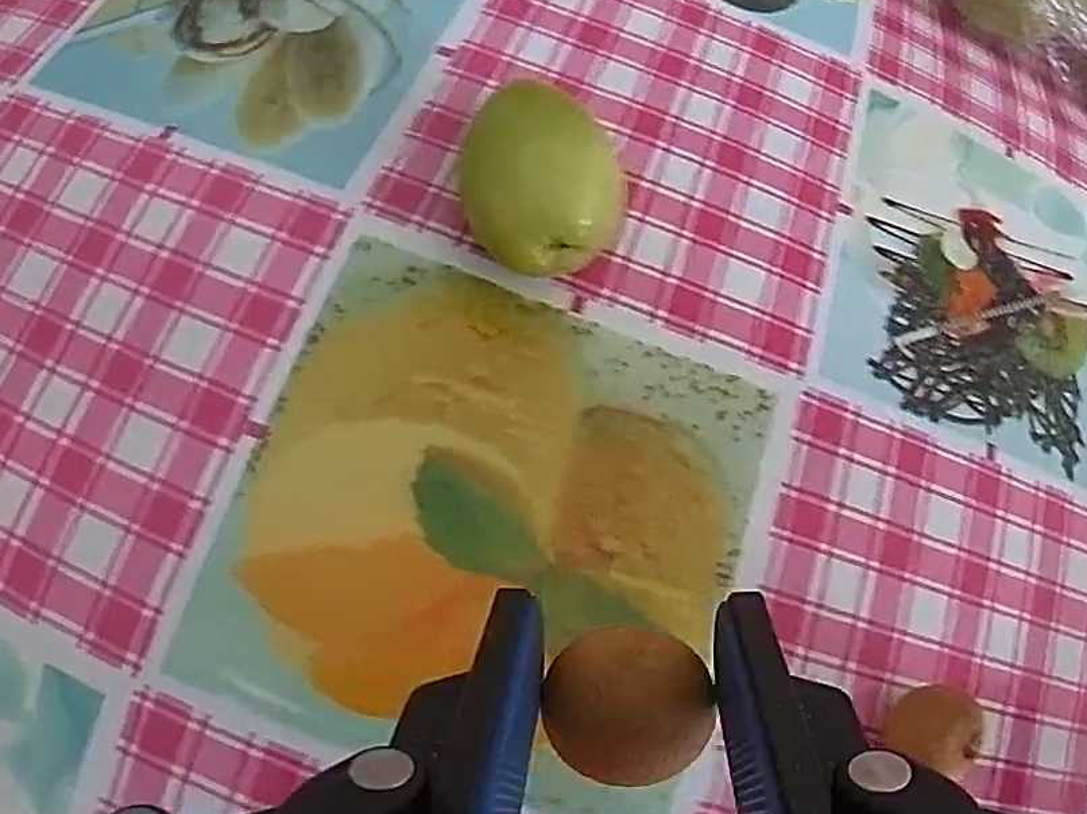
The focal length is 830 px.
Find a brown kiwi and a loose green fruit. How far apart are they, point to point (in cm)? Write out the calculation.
Brown kiwi: at (626, 708), depth ≈ 10.8 cm
Loose green fruit: at (542, 174), depth ≈ 18.0 cm
Offset across the image ≈ 9.4 cm
Depth offset = 18.0 − 10.8 = 7.2 cm
Total distance = √(offset across the image² + depth offset²) = √(9.4² + 7.2²) = 11.8 cm
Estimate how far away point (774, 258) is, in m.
0.228
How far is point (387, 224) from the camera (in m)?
0.202
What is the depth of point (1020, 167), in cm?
27.0
